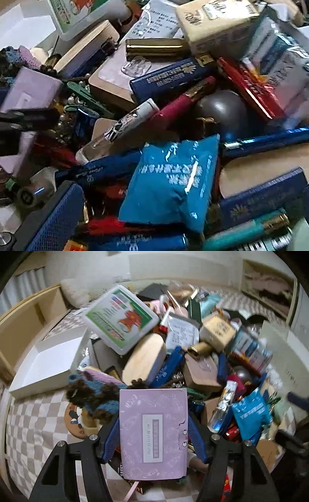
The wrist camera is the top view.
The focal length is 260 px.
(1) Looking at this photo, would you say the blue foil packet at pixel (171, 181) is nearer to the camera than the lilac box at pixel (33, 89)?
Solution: Yes.
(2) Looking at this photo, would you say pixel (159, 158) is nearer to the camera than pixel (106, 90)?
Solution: Yes.
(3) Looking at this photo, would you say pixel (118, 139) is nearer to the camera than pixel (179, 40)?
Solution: Yes.
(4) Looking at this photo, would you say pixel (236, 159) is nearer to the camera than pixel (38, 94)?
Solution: Yes.
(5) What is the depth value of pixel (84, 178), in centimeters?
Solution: 20.3
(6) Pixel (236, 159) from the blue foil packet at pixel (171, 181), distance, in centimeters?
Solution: 5.3
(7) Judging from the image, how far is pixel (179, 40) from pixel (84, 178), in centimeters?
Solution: 15.7
